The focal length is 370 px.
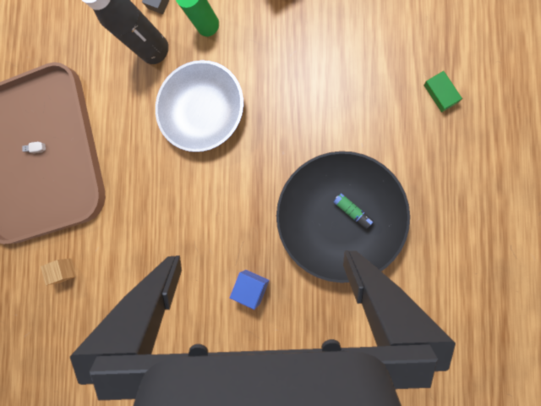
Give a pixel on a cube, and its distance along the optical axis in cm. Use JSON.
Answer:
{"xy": [58, 271], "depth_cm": 49.4}

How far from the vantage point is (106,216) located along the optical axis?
51.6 centimetres

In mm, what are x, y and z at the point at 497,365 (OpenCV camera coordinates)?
(252, 181, 416)

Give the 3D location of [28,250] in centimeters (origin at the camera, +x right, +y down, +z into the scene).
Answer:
(-34.6, 6.8, 53.5)

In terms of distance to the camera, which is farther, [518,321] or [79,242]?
[79,242]

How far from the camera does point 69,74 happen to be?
0.523m

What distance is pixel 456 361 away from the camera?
1.390 ft

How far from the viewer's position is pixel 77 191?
523 mm

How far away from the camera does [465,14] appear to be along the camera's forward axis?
1.462 feet

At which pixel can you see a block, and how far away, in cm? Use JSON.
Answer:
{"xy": [249, 289], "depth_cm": 43.9}

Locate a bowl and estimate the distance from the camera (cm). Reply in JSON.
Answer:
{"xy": [330, 227], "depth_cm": 45.5}

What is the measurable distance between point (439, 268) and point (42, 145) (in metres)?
0.550

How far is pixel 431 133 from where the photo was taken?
44.4 cm

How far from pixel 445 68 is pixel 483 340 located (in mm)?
316

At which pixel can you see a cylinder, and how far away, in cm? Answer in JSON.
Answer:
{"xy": [200, 16], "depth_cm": 46.0}

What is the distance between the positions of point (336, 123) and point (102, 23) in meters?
0.294

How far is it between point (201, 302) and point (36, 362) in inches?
10.12

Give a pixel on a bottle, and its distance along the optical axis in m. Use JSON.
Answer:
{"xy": [131, 29], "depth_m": 0.436}

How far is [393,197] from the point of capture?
0.431 m

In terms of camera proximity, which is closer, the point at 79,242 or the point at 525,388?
the point at 525,388

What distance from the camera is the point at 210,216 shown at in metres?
0.488

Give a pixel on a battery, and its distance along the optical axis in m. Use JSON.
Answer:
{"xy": [353, 211], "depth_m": 0.437}
